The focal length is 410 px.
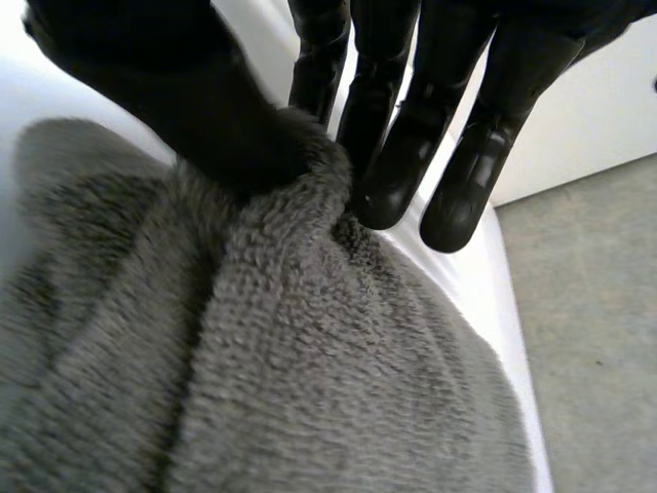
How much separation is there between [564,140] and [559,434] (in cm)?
49.4

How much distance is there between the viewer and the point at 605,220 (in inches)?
28.45

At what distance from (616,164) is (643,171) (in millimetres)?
42

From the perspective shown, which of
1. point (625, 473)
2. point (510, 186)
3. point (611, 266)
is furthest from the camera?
point (510, 186)

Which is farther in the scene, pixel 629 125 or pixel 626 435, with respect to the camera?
pixel 629 125

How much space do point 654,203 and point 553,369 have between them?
0.337 m

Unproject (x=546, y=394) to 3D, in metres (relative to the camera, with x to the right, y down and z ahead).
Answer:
(0.346, 0.237, 0.626)

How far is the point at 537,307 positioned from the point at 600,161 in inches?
11.91

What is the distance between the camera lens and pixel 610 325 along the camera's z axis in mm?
627

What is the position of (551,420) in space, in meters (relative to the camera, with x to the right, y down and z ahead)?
(0.342, 0.267, 0.604)

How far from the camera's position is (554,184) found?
80.1cm

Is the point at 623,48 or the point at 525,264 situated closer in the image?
the point at 623,48

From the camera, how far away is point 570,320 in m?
0.666

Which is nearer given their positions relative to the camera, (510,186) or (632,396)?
(632,396)

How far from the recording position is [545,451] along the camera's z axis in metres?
0.587

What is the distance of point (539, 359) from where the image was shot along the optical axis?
660mm

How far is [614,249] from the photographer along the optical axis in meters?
0.686

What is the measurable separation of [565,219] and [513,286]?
16.6 centimetres

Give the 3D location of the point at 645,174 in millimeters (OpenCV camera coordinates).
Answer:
(579, -125, 724)

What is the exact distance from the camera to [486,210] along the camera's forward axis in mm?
782

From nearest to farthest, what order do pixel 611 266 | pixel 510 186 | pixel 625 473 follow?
pixel 625 473
pixel 611 266
pixel 510 186

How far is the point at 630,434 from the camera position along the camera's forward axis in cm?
54.1
